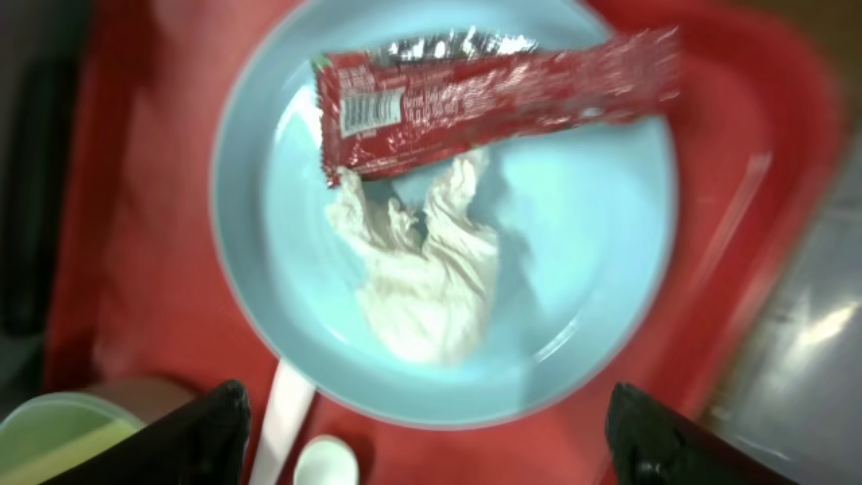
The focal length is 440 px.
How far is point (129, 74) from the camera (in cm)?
20.8
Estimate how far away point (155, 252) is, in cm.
22.6
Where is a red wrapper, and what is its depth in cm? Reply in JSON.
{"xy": [411, 113], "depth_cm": 16.6}
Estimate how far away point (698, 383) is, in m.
0.17
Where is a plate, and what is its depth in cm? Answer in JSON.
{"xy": [575, 196], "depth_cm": 17.6}
